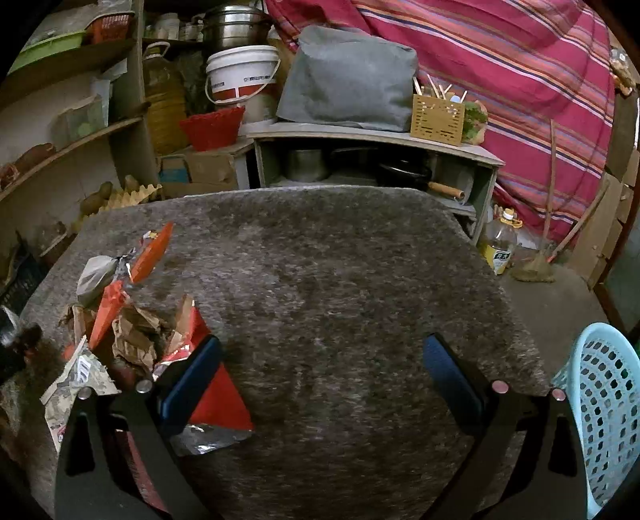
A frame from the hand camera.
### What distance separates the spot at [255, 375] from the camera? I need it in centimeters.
15.8 centimetres

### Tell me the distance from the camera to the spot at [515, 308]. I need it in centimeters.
19.1 centimetres

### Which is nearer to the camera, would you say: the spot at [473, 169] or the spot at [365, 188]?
The spot at [365, 188]

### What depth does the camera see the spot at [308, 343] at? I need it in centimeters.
17.9 centimetres

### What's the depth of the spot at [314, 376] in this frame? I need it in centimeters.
15.8 centimetres

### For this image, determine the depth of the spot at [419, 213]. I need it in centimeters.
32.4 centimetres

